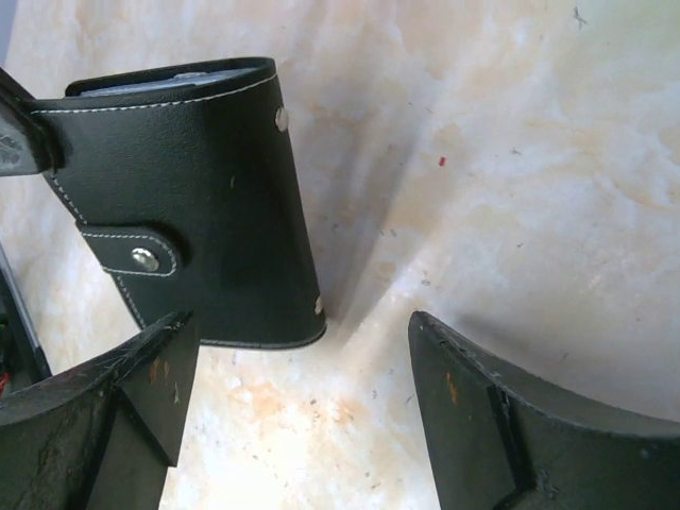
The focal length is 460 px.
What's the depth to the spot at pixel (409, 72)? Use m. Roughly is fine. Approximately 0.17 m.
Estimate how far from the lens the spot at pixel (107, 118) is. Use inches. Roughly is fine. 5 in or so.
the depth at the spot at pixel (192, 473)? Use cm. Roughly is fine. I'd say 24 cm.
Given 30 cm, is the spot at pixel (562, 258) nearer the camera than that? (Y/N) Y
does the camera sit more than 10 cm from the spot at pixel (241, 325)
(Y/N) Y
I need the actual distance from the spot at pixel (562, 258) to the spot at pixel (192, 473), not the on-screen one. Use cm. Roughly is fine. ~22 cm
